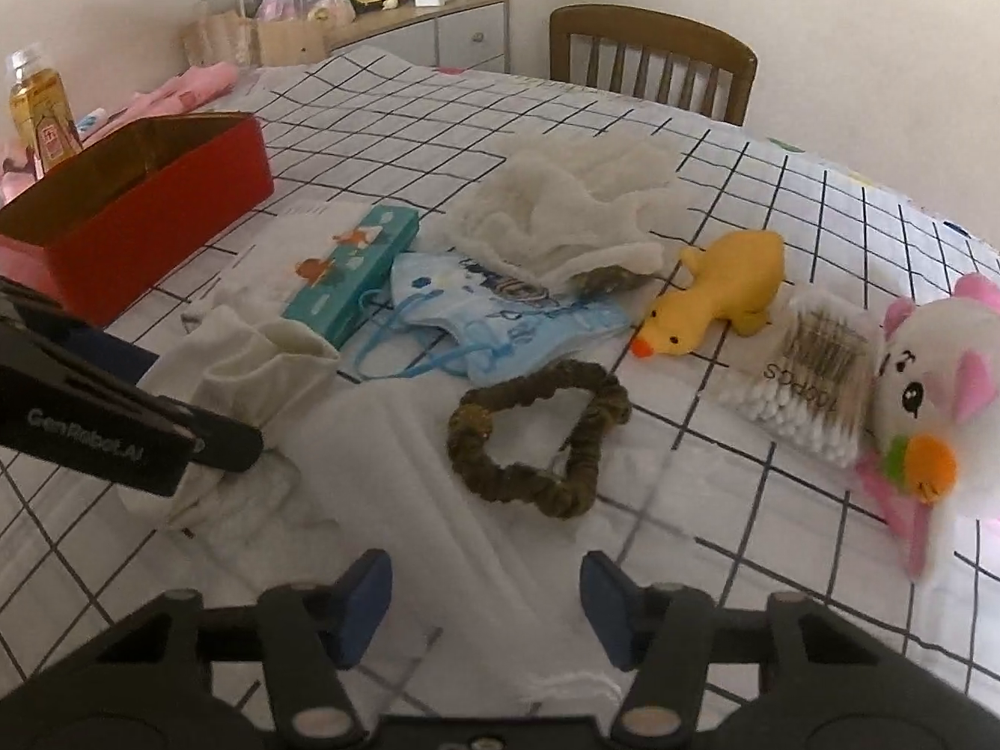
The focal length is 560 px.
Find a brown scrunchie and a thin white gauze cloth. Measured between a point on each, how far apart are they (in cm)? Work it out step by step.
Brown scrunchie: pixel (566, 498), depth ≈ 17.8 cm
Thin white gauze cloth: pixel (566, 207), depth ≈ 24.6 cm
Offset in the image plane ≈ 12.8 cm
Depth offset = 24.6 − 17.8 = 6.8 cm
Straight-line distance = √(offset in the image plane² + depth offset²) = √(12.8² + 6.8²) = 14.5 cm
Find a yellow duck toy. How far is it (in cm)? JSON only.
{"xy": [740, 272], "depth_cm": 24.1}
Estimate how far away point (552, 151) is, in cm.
34.3
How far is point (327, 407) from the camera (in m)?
0.186
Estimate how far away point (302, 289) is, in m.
0.242
